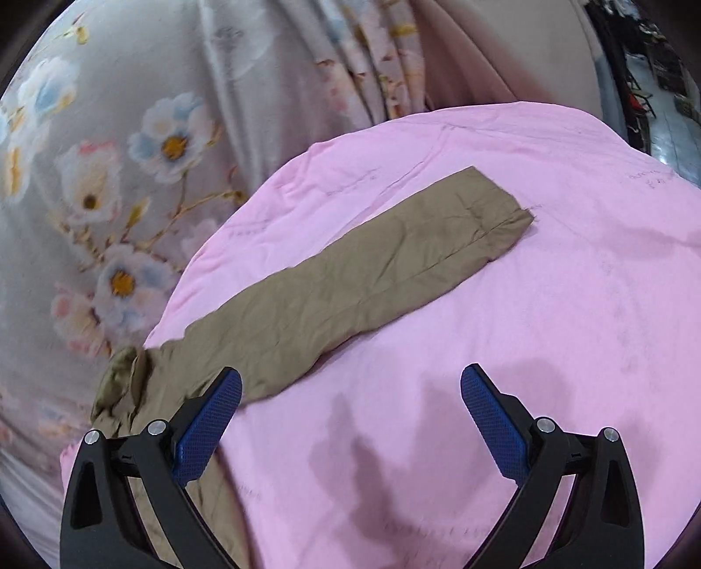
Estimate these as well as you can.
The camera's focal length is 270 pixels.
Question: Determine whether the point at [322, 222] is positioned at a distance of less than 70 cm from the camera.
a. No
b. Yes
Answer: b

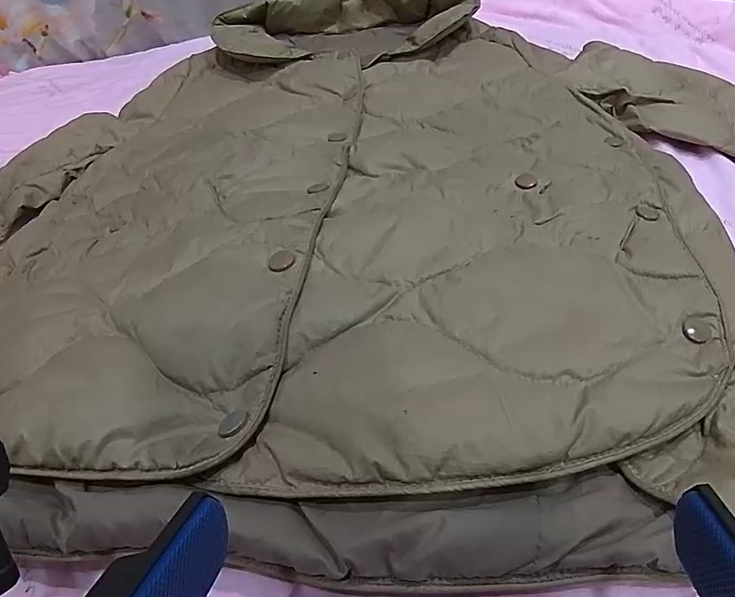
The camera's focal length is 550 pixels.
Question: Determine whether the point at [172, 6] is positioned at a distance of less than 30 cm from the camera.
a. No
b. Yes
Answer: a

